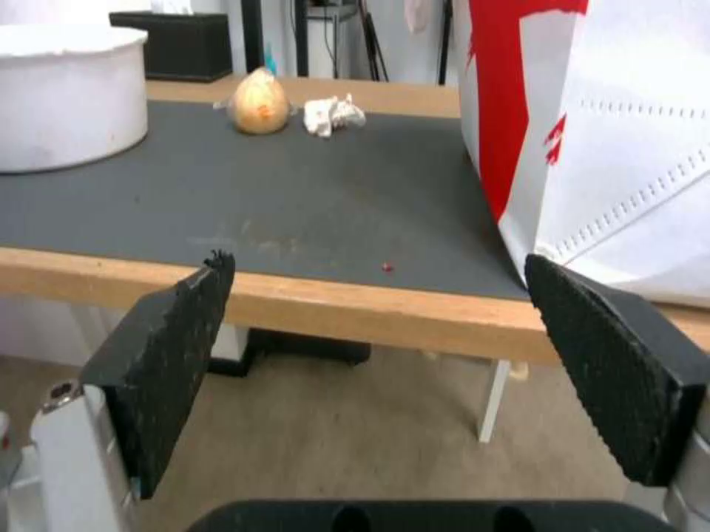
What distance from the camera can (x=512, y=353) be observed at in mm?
232

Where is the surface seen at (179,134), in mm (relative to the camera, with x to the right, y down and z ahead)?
(-236, -129, 478)

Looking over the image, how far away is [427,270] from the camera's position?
10.65 inches

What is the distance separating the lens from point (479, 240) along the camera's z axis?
0.304m

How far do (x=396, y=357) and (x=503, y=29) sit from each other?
43.71 inches

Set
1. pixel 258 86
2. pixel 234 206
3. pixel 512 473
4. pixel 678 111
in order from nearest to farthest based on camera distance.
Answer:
1. pixel 678 111
2. pixel 234 206
3. pixel 258 86
4. pixel 512 473

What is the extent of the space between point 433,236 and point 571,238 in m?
0.107

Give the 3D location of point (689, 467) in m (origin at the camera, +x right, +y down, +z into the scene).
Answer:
(0.066, 0.030, 0.071)

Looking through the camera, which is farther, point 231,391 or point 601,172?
point 231,391

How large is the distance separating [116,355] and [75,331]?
4.634 ft

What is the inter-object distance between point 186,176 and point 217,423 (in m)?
0.820

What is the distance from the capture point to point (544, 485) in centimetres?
98.4

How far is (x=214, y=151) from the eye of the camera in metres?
0.434

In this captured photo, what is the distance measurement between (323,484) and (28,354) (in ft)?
3.676

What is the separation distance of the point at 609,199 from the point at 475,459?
94.8cm

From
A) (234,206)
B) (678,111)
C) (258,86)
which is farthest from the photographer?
(258,86)

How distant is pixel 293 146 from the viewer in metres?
0.459

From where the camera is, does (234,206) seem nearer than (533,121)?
No

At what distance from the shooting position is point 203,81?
2.510 feet

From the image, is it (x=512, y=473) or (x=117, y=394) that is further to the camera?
(x=512, y=473)

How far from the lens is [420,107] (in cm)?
65.4

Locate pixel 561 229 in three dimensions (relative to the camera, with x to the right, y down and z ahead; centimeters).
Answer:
(13.1, -1.6, 22.8)

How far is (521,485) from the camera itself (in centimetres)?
98.0
